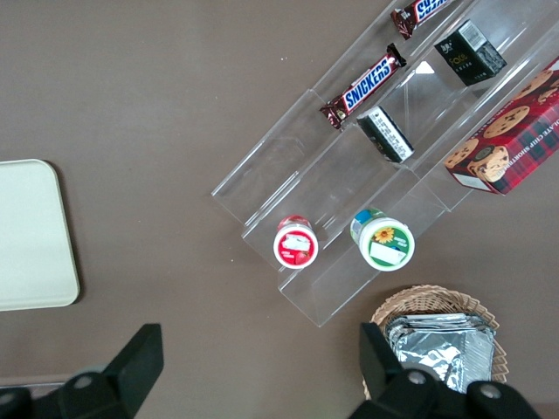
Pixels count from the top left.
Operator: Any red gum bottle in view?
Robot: yes
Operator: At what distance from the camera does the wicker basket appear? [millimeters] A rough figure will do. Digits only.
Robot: 560
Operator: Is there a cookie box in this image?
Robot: yes
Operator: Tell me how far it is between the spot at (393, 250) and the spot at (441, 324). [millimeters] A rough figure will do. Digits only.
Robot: 285
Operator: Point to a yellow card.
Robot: no yellow card in view
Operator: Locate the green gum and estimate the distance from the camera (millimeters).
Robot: (383, 240), 346 millimetres
